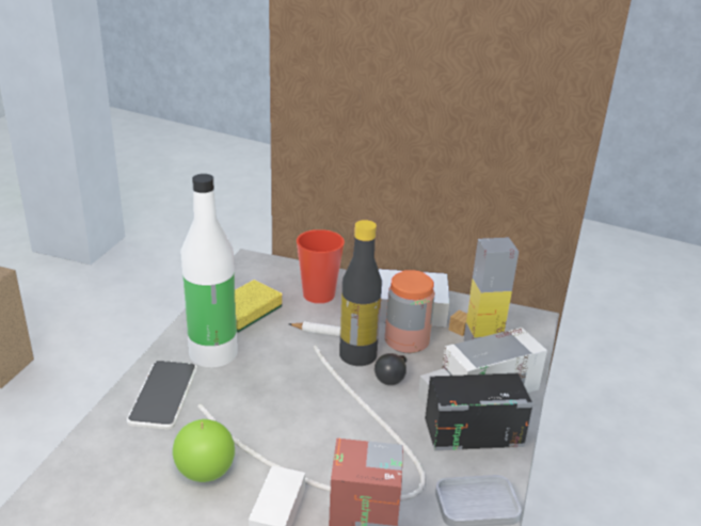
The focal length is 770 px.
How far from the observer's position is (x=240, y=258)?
146.8cm

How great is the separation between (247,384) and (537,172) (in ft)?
2.19

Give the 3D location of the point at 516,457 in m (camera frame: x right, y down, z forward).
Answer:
(0.222, 0.259, 1.050)

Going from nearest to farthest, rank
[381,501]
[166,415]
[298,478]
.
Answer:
[381,501] → [298,478] → [166,415]

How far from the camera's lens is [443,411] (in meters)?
1.02

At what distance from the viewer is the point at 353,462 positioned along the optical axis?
85.4 centimetres

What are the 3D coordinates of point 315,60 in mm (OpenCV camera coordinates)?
(-67, -383, 1462)

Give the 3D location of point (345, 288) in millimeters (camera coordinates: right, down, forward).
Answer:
(-8, 38, 1145)

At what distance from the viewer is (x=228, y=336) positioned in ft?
3.84

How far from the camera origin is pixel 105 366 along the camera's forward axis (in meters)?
2.35

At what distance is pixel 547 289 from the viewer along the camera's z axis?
154.1 centimetres

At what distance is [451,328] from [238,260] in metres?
0.43

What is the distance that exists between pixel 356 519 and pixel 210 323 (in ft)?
1.32

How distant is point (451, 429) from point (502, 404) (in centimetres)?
7.3

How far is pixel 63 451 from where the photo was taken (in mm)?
1012

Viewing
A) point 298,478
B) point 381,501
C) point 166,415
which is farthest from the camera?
point 166,415

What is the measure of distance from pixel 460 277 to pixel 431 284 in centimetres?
40.6

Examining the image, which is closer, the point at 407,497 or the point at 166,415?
the point at 407,497

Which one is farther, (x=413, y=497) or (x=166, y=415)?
(x=166, y=415)

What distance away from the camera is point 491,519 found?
3.082 feet

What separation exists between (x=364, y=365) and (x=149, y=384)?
32.6 cm

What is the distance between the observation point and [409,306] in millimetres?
1184

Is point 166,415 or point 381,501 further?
point 166,415
